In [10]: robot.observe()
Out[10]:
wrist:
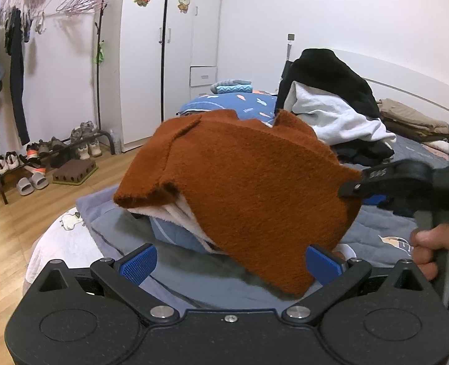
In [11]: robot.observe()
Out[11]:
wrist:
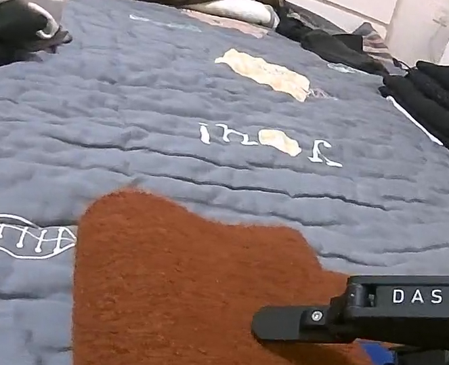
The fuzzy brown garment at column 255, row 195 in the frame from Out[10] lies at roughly 0.31 m from the camera.
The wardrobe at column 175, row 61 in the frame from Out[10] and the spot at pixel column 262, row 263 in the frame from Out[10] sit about 2.01 m from each other.
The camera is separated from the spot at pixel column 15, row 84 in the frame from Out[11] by 0.56 m.
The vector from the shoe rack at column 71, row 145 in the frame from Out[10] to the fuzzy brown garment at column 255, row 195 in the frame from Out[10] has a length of 1.79 m.
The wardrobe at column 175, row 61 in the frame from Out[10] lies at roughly 1.83 m from the camera.
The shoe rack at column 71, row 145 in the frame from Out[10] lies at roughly 1.53 m from the camera.
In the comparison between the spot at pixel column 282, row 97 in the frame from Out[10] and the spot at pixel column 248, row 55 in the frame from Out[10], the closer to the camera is the spot at pixel column 282, row 97 in the frame from Out[10].
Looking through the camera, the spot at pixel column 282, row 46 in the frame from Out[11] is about 1.36 m away.
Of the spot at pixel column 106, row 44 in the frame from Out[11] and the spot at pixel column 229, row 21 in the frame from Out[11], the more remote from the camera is the spot at pixel column 229, row 21 in the frame from Out[11].
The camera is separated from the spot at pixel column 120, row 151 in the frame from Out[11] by 0.48 m.
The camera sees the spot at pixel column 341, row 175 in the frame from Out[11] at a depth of 0.62 m.
